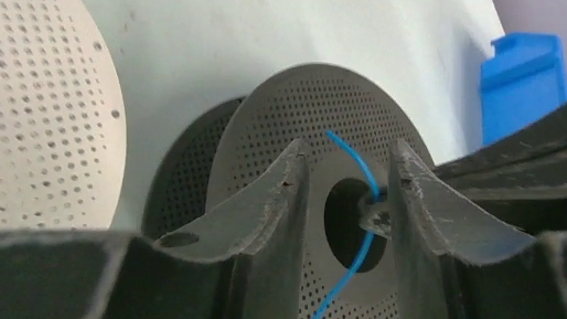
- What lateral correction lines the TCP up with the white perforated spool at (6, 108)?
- 12.1 centimeters left.
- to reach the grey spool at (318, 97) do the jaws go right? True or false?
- False.
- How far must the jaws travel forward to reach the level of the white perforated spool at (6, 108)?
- Approximately 2.1 centimeters.
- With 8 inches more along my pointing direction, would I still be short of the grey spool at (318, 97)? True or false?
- False.
